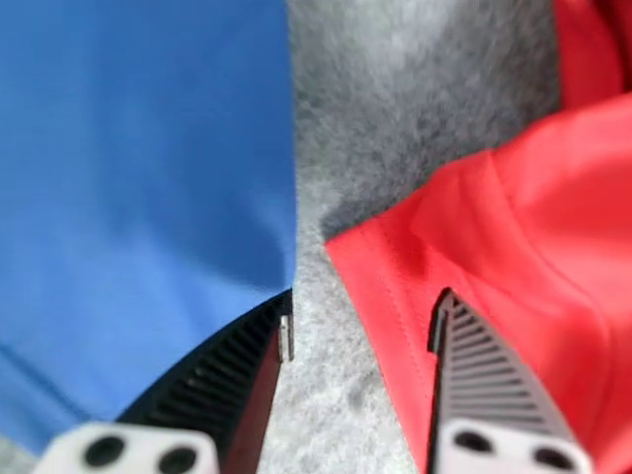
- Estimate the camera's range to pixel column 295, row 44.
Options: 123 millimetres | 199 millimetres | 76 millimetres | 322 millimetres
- 123 millimetres
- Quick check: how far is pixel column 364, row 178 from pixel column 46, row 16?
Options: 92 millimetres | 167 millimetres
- 92 millimetres
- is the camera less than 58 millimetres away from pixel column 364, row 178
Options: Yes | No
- No
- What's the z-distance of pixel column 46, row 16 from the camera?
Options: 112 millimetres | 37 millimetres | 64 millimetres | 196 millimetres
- 112 millimetres
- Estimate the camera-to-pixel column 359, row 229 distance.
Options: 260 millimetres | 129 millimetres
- 129 millimetres
